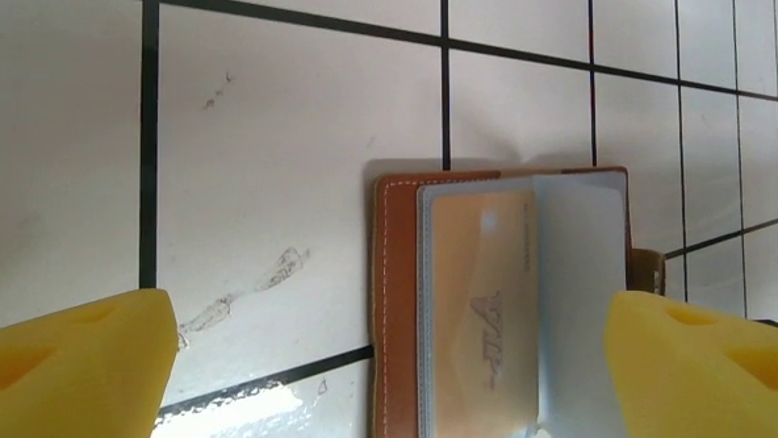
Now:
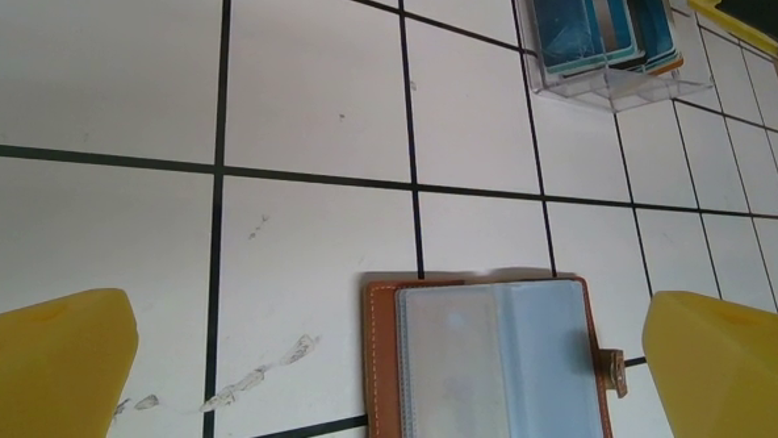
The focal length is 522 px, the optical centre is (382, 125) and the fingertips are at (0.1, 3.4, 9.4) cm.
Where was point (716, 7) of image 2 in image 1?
out of view
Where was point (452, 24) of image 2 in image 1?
out of view
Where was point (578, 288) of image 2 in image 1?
[621, 180]
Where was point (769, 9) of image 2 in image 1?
out of view
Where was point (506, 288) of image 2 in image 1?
[547, 183]
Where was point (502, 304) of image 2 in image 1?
[542, 203]
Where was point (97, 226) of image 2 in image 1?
out of view
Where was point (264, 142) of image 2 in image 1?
out of view
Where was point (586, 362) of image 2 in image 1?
[620, 263]
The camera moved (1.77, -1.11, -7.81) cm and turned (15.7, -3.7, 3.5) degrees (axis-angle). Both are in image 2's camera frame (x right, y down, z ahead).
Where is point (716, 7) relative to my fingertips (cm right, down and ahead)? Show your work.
In image 1: out of view, so can't triangulate
Estimated depth ≈ 26.3 cm
Right of the camera ≈ 17.1 cm
Down from the camera ≈ -6.0 cm
Offset = (right, down, depth) - fingertips = (17.1, -6.0, 26.3) - (0.1, 3.4, 9.4) = (17.0, -9.4, 16.9) cm
Would closing now pinch that exact spot? no
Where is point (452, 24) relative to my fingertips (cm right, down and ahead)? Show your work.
In image 1: out of view, so can't triangulate
Estimated depth ≈ 31.7 cm
Right of the camera = (x - centre x) × depth / focal length = (452 - 382) × 31.7 / 522 = 4.3 cm
Down from the camera = (y - centre y) × depth / focal length = (24 - 125) × 31.7 / 522 = -6.1 cm
Offset = (right, down, depth) - fingertips = (4.3, -6.1, 31.7) - (0.1, 3.4, 9.4) = (4.2, -9.5, 22.3) cm
Would closing now pinch that exact spot? no
